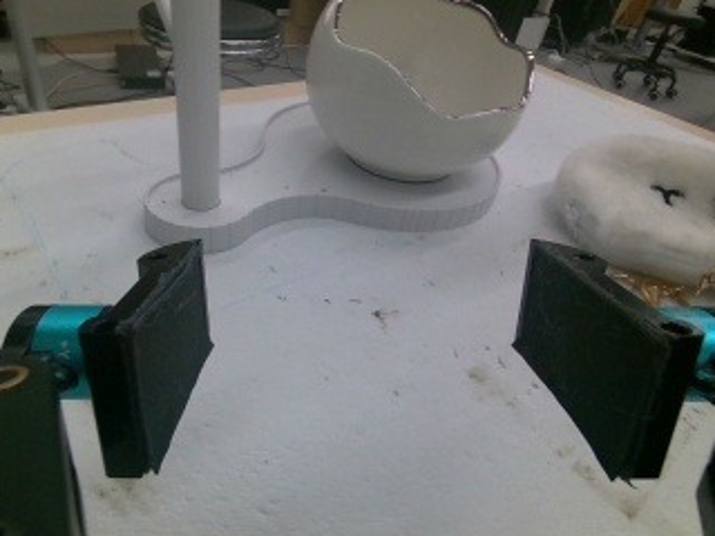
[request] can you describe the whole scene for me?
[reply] two dark gripper jaws with teal parts reach over a white, slightly dirty tabletop. ahead of them is a white curvy base with an upright pole and a round white bowl with a jagged, shiny rim, and a fuzzy whitish round object sits off to the right. stools and cables are visible on the floor in the background.
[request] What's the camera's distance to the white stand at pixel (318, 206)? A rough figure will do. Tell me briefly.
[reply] The white stand at pixel (318, 206) sits about 285 millimeters away.
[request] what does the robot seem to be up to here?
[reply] possibly approaching objects on a table
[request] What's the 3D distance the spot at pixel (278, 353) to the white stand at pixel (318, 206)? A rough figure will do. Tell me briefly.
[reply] approx 110 millimeters
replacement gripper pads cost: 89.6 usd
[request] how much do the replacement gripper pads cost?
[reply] the replacement gripper pads cost 89.6 usd.
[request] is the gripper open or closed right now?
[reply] the gripper is open.
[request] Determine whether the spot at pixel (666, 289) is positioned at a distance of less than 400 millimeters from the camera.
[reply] yes
